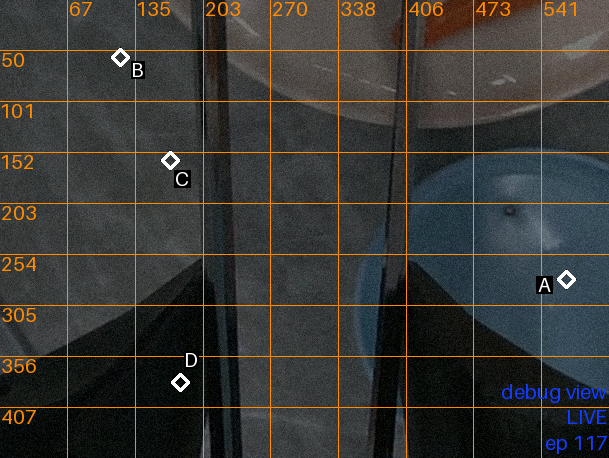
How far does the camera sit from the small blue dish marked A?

It's about 229 mm away.

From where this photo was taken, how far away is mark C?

It's about 252 mm away.

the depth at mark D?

It's about 115 mm away.

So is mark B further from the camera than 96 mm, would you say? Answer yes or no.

Yes.

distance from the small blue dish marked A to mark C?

Approximately 153 mm.

